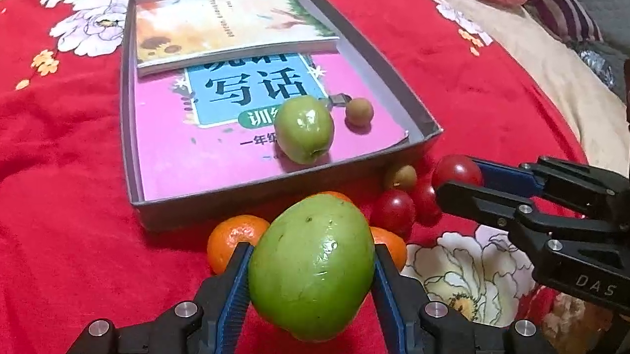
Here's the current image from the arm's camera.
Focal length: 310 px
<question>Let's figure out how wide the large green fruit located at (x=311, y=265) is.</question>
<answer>About 41mm across.</answer>
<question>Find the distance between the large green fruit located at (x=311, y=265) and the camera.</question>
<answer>90mm, roughly.</answer>
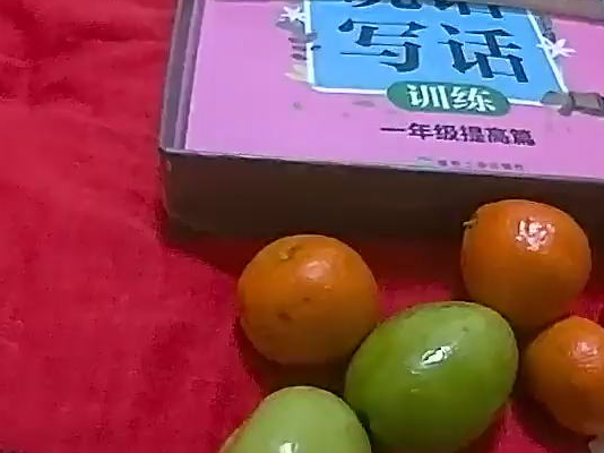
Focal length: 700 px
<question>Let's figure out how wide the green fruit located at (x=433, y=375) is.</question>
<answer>About 49mm across.</answer>
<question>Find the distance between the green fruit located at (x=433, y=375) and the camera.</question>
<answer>183mm, roughly.</answer>
